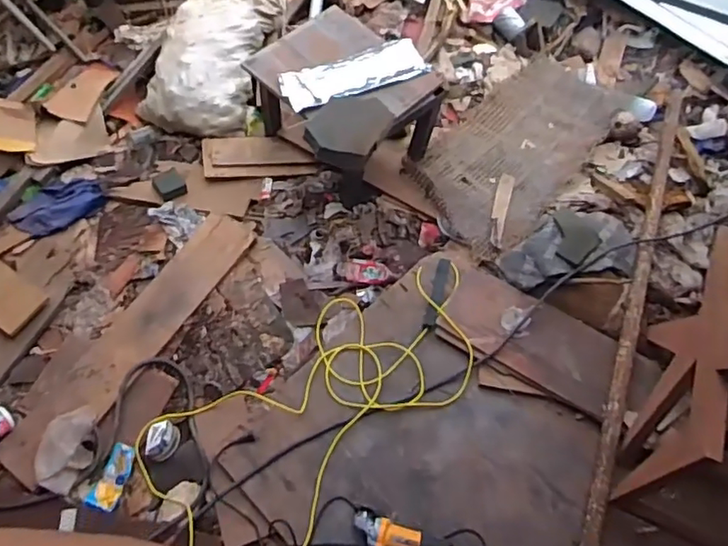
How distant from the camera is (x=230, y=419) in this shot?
5.208 ft

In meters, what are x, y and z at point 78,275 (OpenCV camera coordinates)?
(-0.934, 0.008, 1.835)

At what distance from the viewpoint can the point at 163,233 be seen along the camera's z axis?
6.175 feet

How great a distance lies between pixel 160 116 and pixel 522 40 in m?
1.545

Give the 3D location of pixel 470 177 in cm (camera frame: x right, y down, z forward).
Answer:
(38.9, -35.3, 208.0)

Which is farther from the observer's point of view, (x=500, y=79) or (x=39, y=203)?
(x=500, y=79)

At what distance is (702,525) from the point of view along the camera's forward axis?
1.711m

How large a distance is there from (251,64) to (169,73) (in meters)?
0.401

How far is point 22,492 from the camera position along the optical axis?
4.963ft

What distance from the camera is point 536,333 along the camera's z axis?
1.743 m

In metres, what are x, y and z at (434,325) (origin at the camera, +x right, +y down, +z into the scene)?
(0.213, 0.159, 1.721)

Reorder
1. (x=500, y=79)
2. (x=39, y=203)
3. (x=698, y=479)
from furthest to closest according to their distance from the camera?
(x=500, y=79) > (x=39, y=203) > (x=698, y=479)

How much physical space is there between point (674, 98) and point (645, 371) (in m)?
1.191

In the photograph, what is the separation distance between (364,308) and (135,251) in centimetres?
79.5

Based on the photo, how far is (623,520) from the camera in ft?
4.863

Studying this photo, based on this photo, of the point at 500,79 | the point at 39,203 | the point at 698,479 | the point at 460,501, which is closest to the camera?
the point at 460,501

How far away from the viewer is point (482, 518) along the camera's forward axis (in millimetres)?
1514

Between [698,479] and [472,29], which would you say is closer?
[698,479]

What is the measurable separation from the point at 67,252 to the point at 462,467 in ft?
4.712

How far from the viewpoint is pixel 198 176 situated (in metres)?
2.028

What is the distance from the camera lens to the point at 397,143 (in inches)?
83.37

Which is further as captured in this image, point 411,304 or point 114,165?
point 114,165

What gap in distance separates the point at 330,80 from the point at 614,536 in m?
1.485
